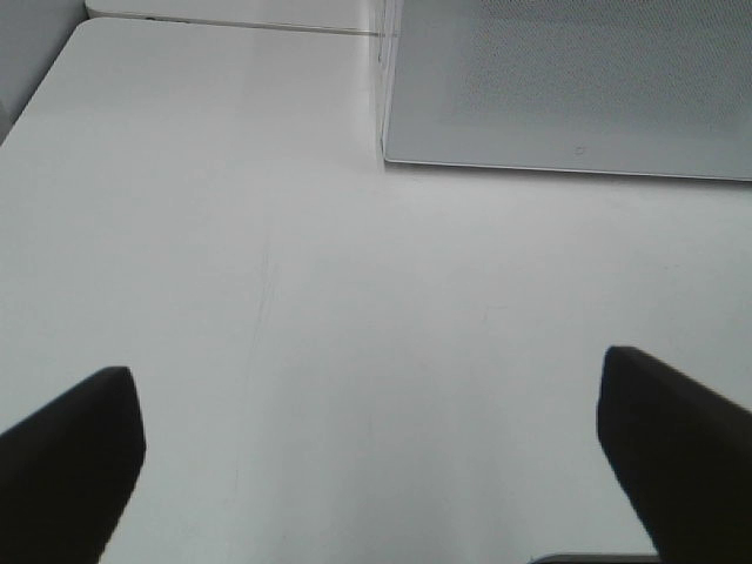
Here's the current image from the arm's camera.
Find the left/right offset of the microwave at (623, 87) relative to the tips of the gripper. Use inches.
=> 8.3 right
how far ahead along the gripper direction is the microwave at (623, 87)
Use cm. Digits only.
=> 39.2
